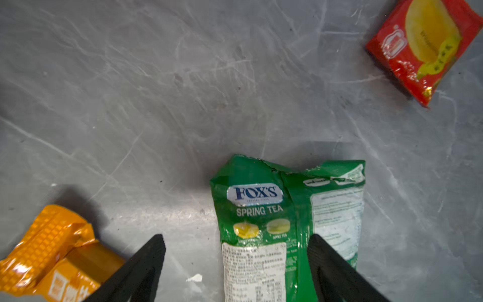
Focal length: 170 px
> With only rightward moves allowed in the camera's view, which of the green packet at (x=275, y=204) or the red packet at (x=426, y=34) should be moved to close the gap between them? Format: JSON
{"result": "the green packet"}
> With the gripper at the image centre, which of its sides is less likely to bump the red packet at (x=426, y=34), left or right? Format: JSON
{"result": "left"}
